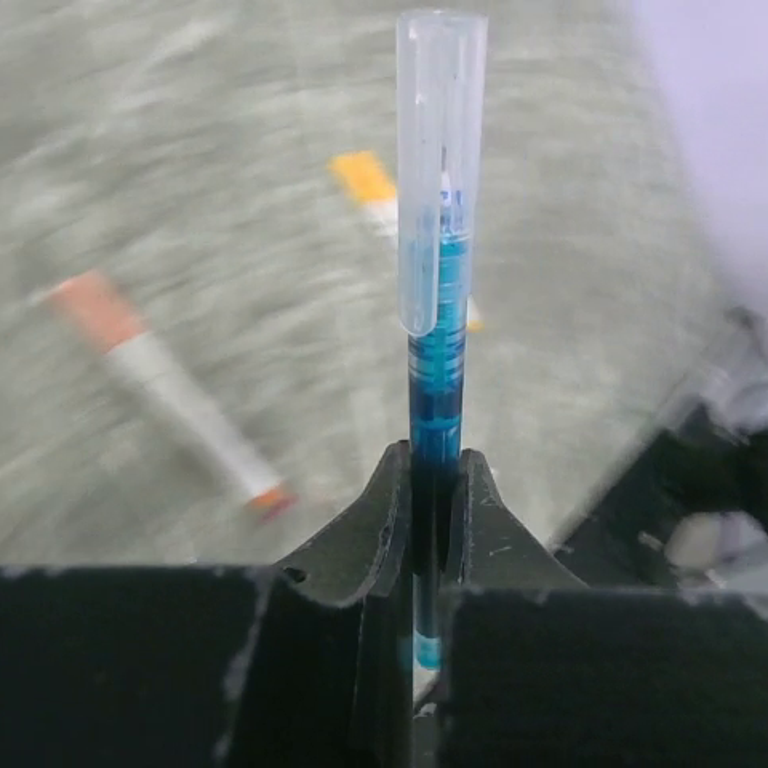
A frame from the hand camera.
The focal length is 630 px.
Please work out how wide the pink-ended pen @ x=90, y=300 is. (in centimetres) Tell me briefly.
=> For the pink-ended pen @ x=90, y=300, the width is 1.9 centimetres.
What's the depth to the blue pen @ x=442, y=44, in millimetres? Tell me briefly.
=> The blue pen @ x=442, y=44 is at a depth of 76 millimetres.
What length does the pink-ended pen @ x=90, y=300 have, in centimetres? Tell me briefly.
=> In the real world, the longest dimension of the pink-ended pen @ x=90, y=300 is about 13.1 centimetres.
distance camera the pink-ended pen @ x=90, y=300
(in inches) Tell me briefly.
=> In this image, the depth of the pink-ended pen @ x=90, y=300 is roughly 9.8 inches.
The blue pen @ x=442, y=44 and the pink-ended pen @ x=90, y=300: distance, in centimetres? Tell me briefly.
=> The Euclidean distance from the blue pen @ x=442, y=44 to the pink-ended pen @ x=90, y=300 measures 22.8 centimetres.
